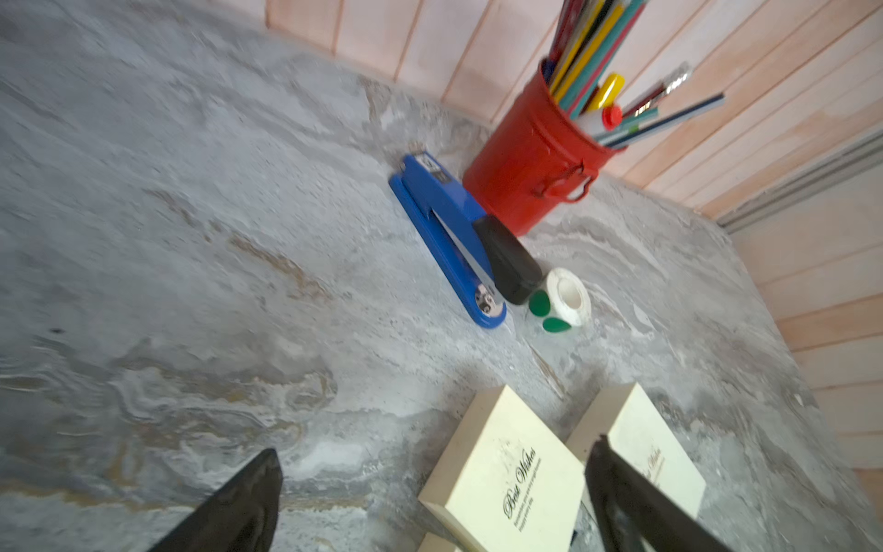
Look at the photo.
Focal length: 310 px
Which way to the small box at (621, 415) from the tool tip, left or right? right
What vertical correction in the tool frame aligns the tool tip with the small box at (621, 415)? 10.5 cm down
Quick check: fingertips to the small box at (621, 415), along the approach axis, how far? 10.7 cm
